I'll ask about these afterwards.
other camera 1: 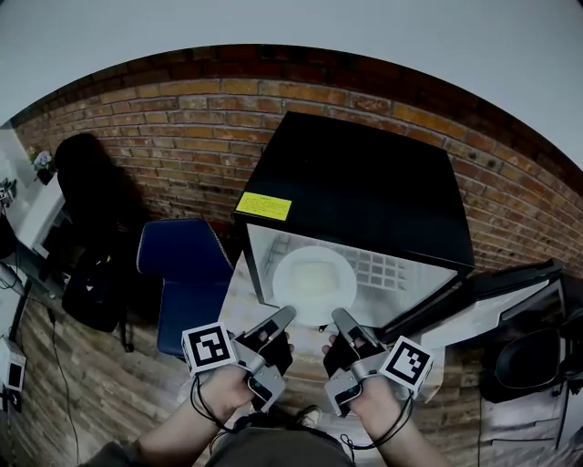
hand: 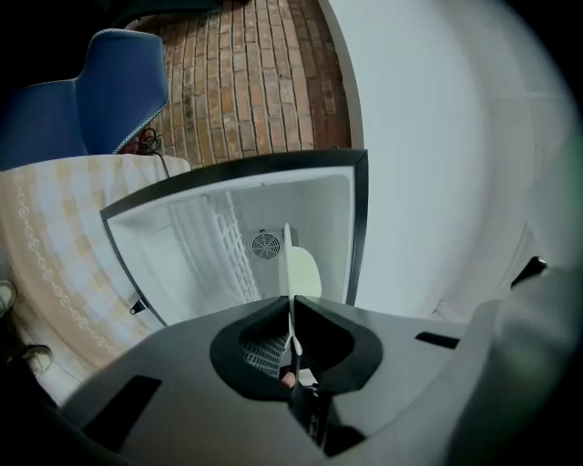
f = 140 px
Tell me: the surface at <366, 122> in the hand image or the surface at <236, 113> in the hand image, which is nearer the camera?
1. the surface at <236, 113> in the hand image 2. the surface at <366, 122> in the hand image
2.
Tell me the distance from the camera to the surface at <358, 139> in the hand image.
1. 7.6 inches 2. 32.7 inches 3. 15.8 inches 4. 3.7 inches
3.
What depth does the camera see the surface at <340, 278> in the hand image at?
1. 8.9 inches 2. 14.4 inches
1.
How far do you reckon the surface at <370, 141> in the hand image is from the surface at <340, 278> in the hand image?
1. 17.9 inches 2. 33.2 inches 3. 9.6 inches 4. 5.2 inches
1.
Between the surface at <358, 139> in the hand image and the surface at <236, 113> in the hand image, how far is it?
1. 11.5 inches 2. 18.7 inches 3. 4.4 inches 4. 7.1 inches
2.
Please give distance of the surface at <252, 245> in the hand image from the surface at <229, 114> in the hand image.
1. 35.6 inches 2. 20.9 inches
2.
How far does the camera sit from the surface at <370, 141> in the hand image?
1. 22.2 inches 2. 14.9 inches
2.
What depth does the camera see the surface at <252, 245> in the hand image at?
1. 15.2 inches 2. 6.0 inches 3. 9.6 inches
1.
